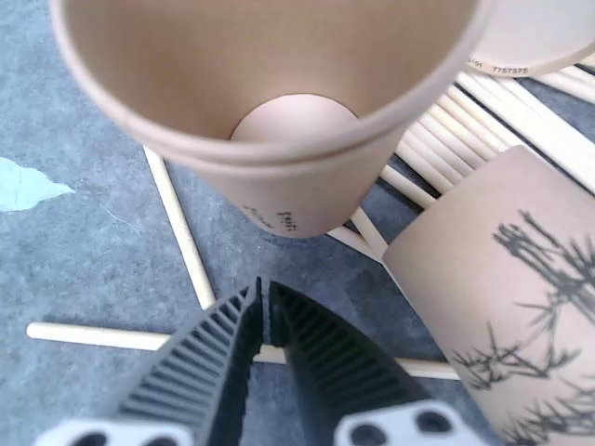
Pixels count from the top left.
Prompt: Between the spot at pixel column 412, row 107 and the spot at pixel column 147, row 253, which is nearer the lens?
Response: The spot at pixel column 412, row 107.

Prompt: Distance, the spot at pixel column 279, row 414 to the spot at pixel column 412, row 107? (Unit: cm) No need to be exact.
Response: About 13 cm.

Prompt: the depth at the spot at pixel column 157, row 202? (Unit: cm) No need to be exact.
Response: About 18 cm.

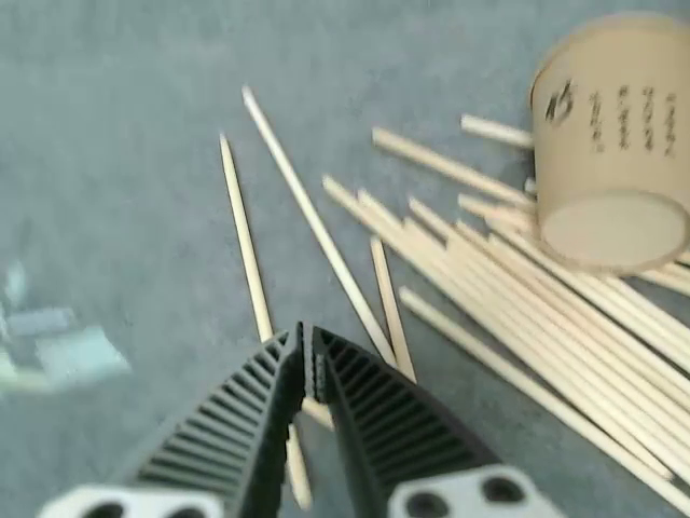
Prompt: Between the spot at pixel column 65, row 269 and the spot at pixel column 86, row 453, which is nearer the lens?
Response: The spot at pixel column 86, row 453.

Prompt: Distance, the spot at pixel column 452, row 490 to the spot at pixel column 65, row 269? (Unit: cm) No need to be exact.
Response: About 19 cm.

Prompt: the depth at the spot at pixel column 360, row 127? (Unit: cm) No need to be exact.
Response: About 24 cm.

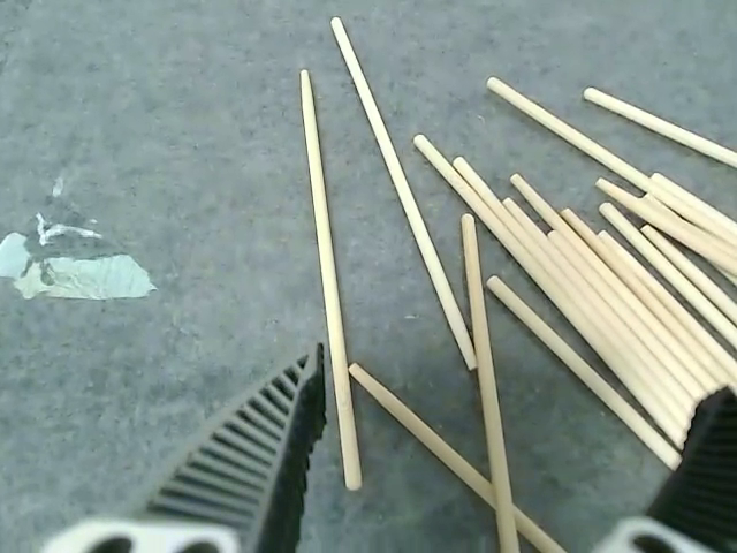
Prompt: Between the spot at pixel column 187, row 493 and the spot at pixel column 455, row 535, which is nearer the lens?
Response: The spot at pixel column 187, row 493.

Prompt: Distance, the spot at pixel column 120, row 391 to the spot at pixel column 187, row 493? (Unit: cm) No need to be exact.
Response: About 9 cm.

Prompt: the depth at the spot at pixel column 324, row 232? (Unit: cm) No need to be exact.
Response: About 18 cm.

